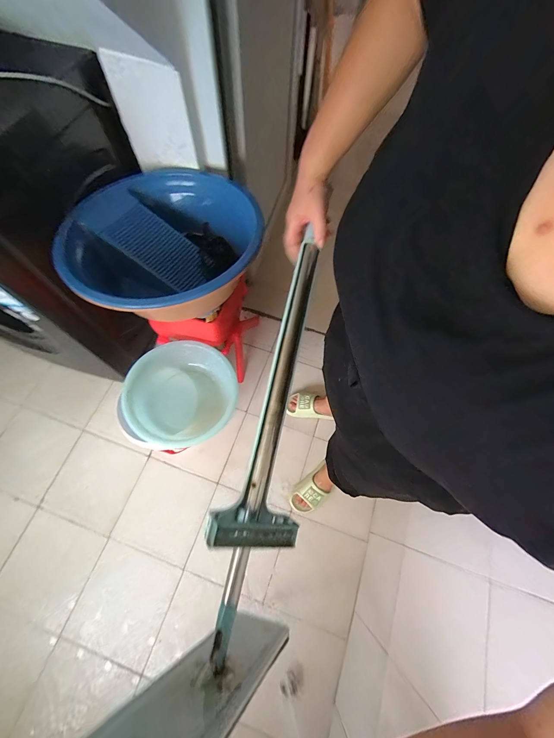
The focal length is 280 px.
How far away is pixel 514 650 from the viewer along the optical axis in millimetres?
443

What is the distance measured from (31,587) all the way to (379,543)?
1.244m

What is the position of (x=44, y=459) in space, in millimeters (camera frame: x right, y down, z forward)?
(-963, 374, 1173)

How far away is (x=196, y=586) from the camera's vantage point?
3.209 feet

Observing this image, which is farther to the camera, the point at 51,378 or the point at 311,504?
the point at 51,378

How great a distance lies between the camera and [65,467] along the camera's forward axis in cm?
113.2

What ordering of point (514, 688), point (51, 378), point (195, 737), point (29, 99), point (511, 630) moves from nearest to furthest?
1. point (195, 737)
2. point (514, 688)
3. point (511, 630)
4. point (29, 99)
5. point (51, 378)

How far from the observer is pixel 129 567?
1.027 metres

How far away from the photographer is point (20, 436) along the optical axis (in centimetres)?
119.5

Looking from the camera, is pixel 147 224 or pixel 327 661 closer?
pixel 147 224

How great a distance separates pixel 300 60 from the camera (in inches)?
53.27

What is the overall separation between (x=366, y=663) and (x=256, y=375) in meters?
1.034

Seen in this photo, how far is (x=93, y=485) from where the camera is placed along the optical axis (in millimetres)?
1142

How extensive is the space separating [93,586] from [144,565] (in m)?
0.177

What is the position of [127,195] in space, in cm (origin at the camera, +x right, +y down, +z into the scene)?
(-41.0, -47.7, 78.0)

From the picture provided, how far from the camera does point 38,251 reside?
768 millimetres

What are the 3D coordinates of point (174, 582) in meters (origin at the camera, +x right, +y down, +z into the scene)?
(-0.372, 0.773, 1.024)

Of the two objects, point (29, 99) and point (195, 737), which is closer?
point (195, 737)

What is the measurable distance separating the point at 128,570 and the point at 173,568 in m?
0.156

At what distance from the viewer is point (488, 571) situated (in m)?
0.521

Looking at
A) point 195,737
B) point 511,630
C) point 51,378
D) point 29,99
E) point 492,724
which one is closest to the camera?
point 492,724

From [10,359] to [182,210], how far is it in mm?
1049

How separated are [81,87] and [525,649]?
1.425 m
